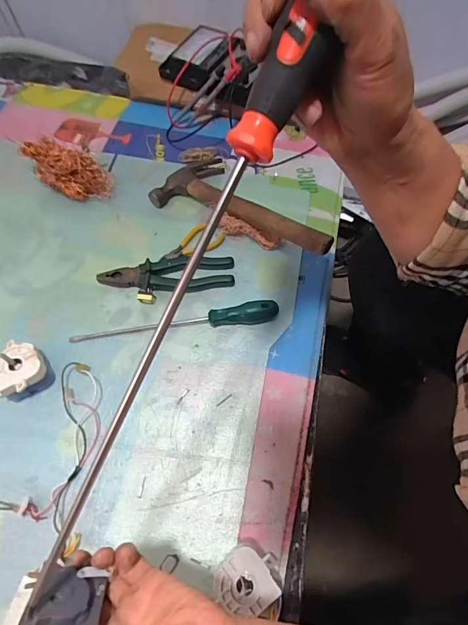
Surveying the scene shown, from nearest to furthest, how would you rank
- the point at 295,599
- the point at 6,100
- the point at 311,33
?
the point at 311,33 → the point at 295,599 → the point at 6,100

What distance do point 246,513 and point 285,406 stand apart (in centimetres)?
13.4

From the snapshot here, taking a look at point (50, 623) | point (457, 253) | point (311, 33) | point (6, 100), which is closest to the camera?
point (311, 33)

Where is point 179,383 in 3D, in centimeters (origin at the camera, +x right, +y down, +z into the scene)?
(-7.1, 9.3, 51.6)

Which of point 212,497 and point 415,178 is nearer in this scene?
point 415,178

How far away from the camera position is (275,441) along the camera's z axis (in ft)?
1.599

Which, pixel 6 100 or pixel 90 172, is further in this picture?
pixel 6 100

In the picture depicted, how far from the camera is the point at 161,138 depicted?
0.686 meters

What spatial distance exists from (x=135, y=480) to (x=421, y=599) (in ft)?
1.727

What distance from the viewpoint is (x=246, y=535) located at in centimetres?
44.9

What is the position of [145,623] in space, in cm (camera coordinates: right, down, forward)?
(-6.1, 21.4, 27.2)

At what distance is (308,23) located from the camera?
17.9 cm

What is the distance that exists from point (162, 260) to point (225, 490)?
323 millimetres

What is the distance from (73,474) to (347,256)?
2.363ft

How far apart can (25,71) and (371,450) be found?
97.7cm

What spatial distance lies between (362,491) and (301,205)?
0.547m

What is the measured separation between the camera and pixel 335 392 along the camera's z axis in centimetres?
80.4

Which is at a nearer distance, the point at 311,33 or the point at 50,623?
the point at 311,33

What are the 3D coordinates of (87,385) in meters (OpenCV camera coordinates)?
(-0.191, 0.094, 0.513)

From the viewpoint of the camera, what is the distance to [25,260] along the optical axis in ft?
1.951

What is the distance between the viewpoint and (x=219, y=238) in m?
0.594

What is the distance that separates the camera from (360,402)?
0.800 metres

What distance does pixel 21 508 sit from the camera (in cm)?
45.0
